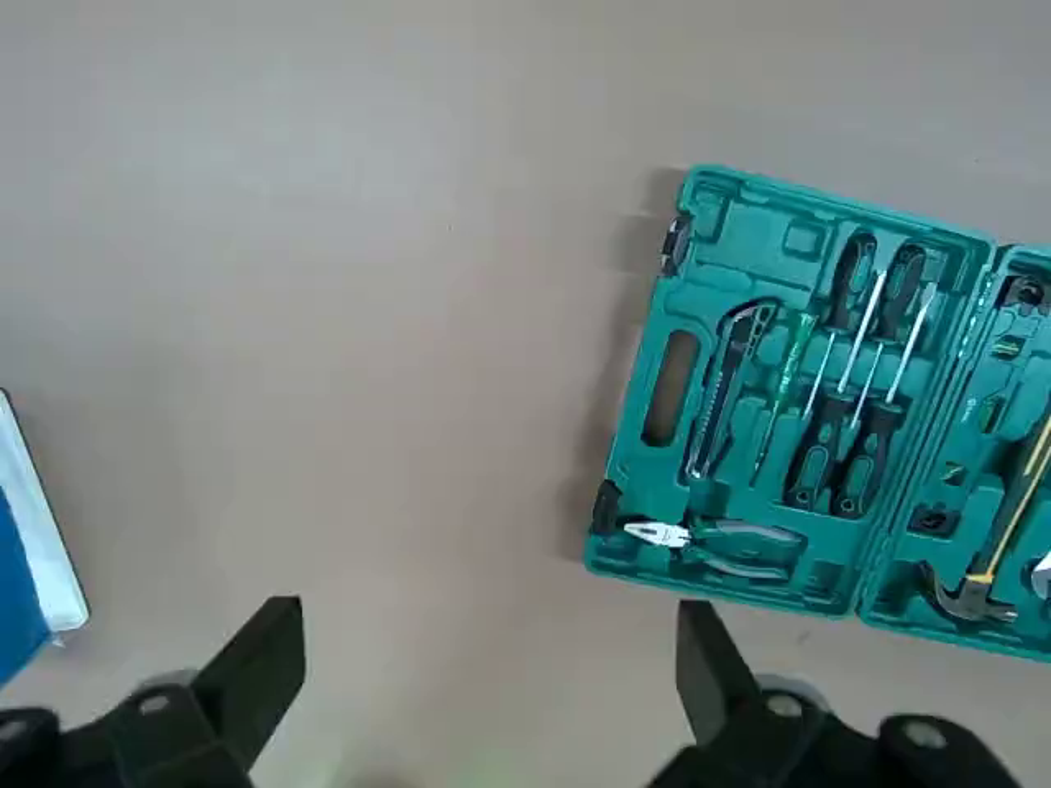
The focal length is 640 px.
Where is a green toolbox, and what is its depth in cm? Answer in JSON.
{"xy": [830, 450], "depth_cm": 54.3}
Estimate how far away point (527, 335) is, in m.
0.549
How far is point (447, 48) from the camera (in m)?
0.491
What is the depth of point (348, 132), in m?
0.506
